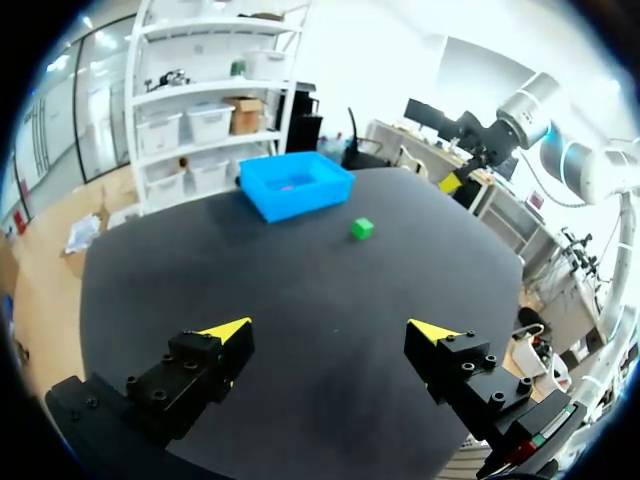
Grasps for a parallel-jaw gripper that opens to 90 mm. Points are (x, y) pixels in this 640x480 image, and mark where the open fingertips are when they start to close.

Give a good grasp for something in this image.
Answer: [[347, 227], [374, 235]]

